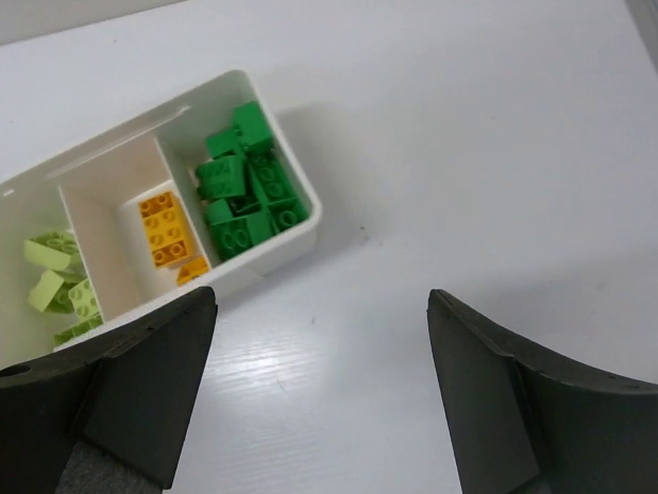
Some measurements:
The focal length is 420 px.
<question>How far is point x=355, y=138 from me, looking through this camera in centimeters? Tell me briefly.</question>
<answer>I'd say 38.4 centimetres.</answer>
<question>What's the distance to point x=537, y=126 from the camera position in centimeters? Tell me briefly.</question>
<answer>37.1 centimetres.</answer>
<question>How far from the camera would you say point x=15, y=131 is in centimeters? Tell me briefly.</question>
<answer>It's 42.1 centimetres away.</answer>
